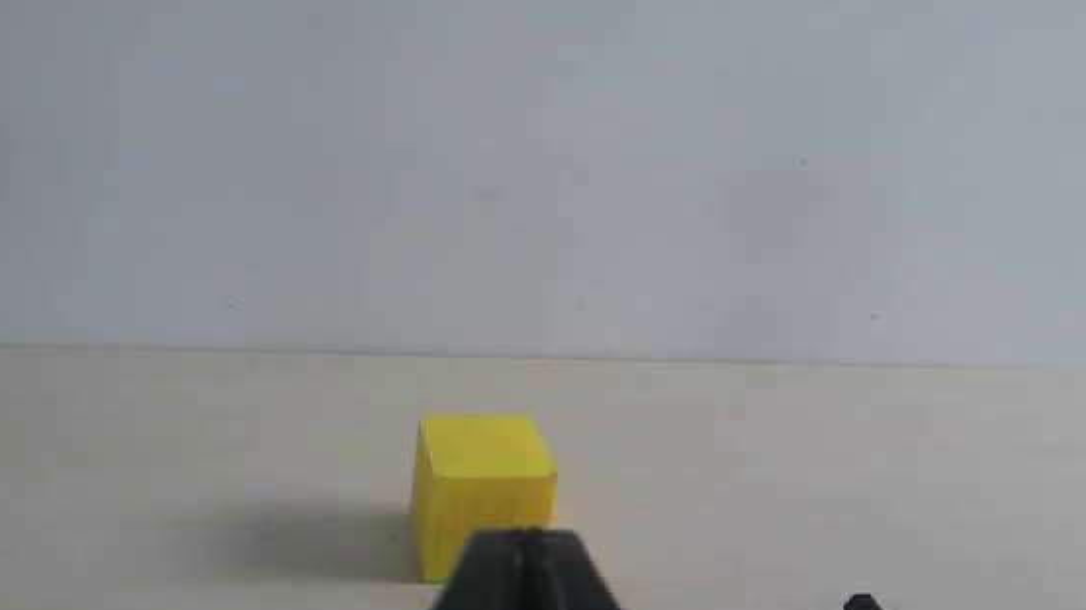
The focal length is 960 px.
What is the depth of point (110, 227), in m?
0.605
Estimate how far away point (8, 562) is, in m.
0.453
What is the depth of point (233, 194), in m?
0.607
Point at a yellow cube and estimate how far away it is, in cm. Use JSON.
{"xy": [484, 472], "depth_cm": 44.4}
